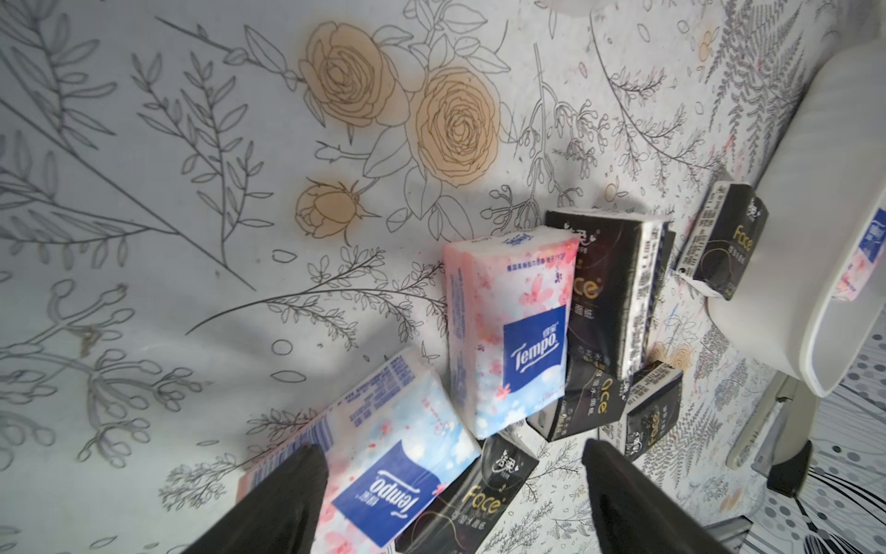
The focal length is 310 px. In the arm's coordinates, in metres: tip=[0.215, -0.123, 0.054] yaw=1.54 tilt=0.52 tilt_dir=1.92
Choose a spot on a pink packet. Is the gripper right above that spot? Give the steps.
Pink packet: at (398, 460)
Going straight down, the gripper lands at: (422, 415)
Error right in the image ~ -0.011 m
Error up in the image ~ -0.012 m
Image right, in the arm's axes = (cos(yaw), sin(yaw)) = (cos(1.54), sin(1.54)) = (0.031, 1.000)
Image up, in the arm's axes = (-sin(yaw), cos(yaw)) = (-1.000, 0.031)
Move = error right * image right + error up * image up = -0.011 * (0.031, 1.000) + (-0.012) * (-1.000, 0.031) = (0.012, -0.011) m
New position = tip + move = (0.215, -0.123) + (0.012, -0.011) = (0.227, -0.134) m
Length of the move = sqrt(0.012**2 + (-0.011)**2) = 0.016 m
Lined up (within 0.02 m)? 0.016 < 0.02, so yes
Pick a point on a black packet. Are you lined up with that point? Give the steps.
Black packet: at (479, 499)
Going straight down, the gripper lands at: (422, 415)
Error right in the image ~ 0.029 m
Error up in the image ~ -0.057 m
Image right, in the arm's axes = (cos(yaw), sin(yaw)) = (cos(1.54), sin(1.54)) = (0.031, 1.000)
Image up, in the arm's axes = (-sin(yaw), cos(yaw)) = (-1.000, 0.031)
Move = error right * image right + error up * image up = 0.029 * (0.031, 1.000) + (-0.057) * (-1.000, 0.031) = (0.058, 0.027) m
New position = tip + move = (0.215, -0.123) + (0.058, 0.027) = (0.273, -0.096) m
Length of the move = sqrt(0.058**2 + 0.027**2) = 0.064 m
Lined up (within 0.02 m)? 0.064 >= 0.02, so no
